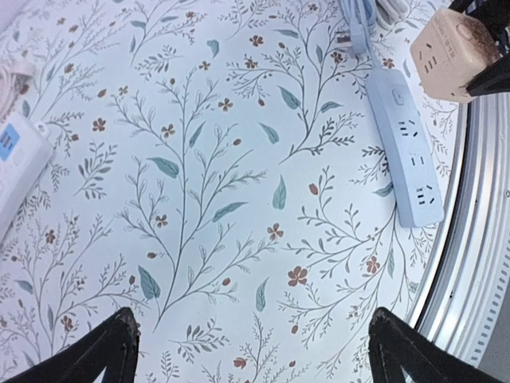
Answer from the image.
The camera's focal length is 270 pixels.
Question: Which fits the blank to make this false, closer to or farther from: 'the white power strip at (25, 148) is ___ the camera than the beige cube plug adapter at (454, 48)'?
Answer: Closer to.

Question: If you're looking at the beige cube plug adapter at (454, 48) in the image and want to look at the white power strip at (25, 148) next, which way do you shift your gaze, left or right?
Answer: Left.

Question: With focus locked on the white power strip at (25, 148), does the beige cube plug adapter at (454, 48) sit behind the focus or in front of the focus?
Answer: In front of the focus.

Question: To centre the beige cube plug adapter at (454, 48) in view, should the wrist camera pan left or right?
Answer: Right.

